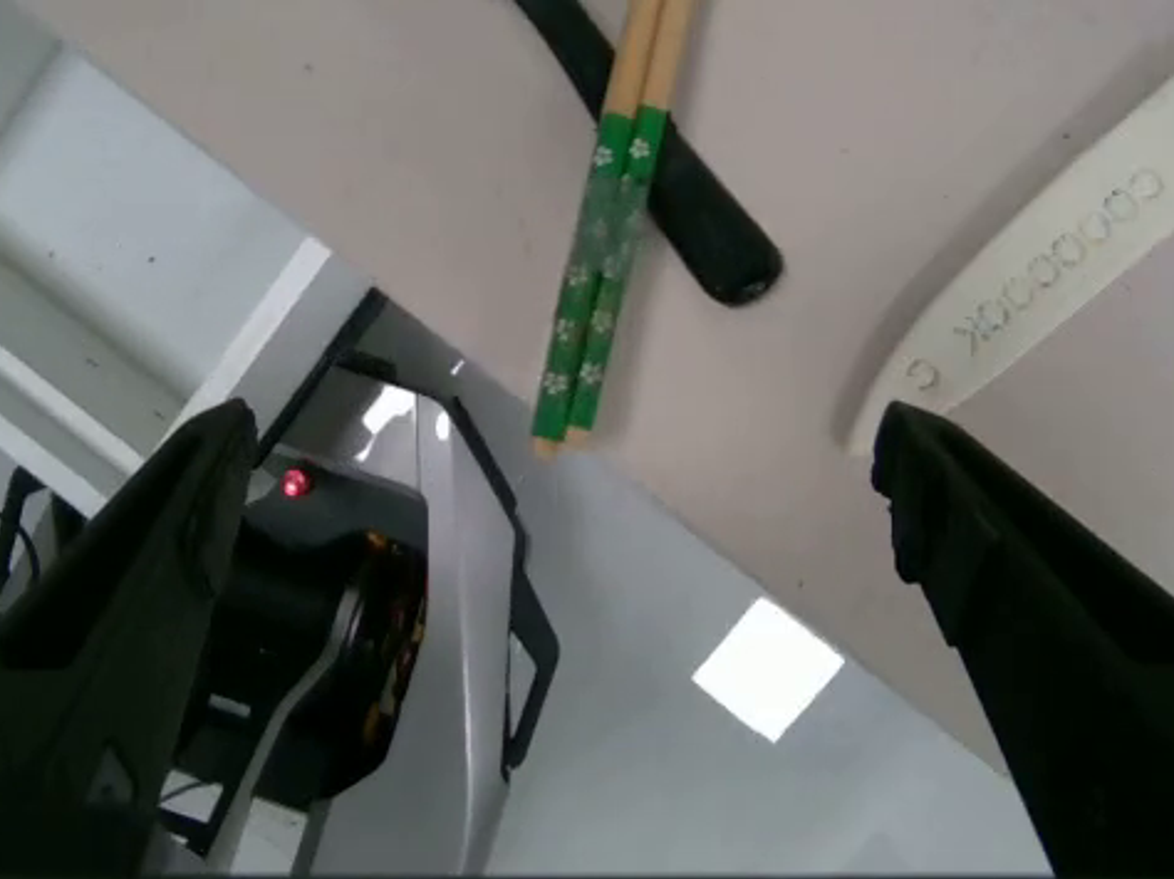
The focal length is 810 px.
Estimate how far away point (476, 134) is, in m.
0.192
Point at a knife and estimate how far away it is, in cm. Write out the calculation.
Location: (1152, 172)
Opposite edges: (1046, 188), (1121, 274)
Span in pixels = √((1121 - 1046)² + (274 - 188)²) = 114 px
Real span ≈ 2.5 cm
Distance = focal length × real span / span in pixels = 810 × 2.5 / 114 = 17.8 cm
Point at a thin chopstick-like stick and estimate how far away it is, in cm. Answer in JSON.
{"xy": [630, 70], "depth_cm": 17.7}
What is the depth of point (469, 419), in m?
0.778
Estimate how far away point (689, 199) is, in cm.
18.7
